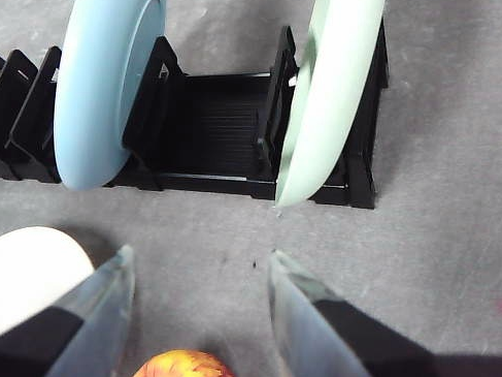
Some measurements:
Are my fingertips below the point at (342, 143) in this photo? Yes.
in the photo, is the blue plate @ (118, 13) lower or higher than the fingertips Higher.
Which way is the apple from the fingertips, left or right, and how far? Left by 1.4 cm.
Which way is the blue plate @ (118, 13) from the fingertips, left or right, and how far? Left by 4.9 cm.
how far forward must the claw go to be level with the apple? 9.5 cm.
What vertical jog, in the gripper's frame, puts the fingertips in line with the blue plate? Up by 6.0 cm.
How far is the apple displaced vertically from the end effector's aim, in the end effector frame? Down by 13.2 cm.
